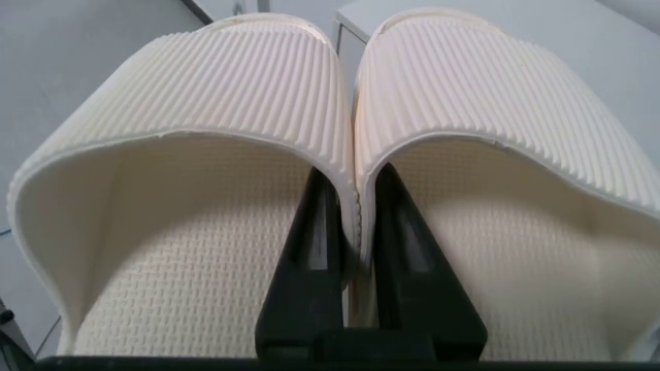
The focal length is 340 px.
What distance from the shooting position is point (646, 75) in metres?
0.414

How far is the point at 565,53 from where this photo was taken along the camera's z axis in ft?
1.405

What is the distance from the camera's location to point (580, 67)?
41.7cm

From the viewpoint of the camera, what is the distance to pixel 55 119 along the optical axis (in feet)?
4.230

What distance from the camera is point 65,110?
1.304m

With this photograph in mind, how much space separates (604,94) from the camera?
395mm
